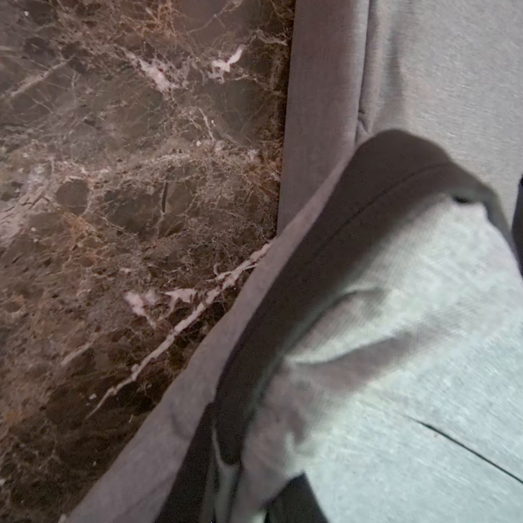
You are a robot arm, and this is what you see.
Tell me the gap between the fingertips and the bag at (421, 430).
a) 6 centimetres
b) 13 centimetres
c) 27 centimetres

a

